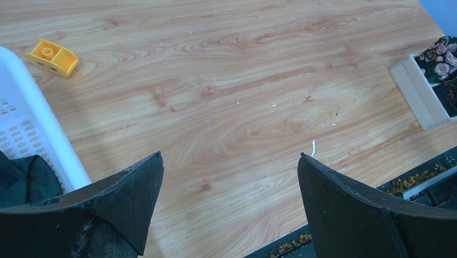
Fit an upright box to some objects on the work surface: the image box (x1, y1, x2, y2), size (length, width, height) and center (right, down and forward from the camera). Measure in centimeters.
yellow toy block: [25, 39, 79, 77]; [5.6, 4.1, 4.3]; [-27.0, -10.6, 36.9] cm

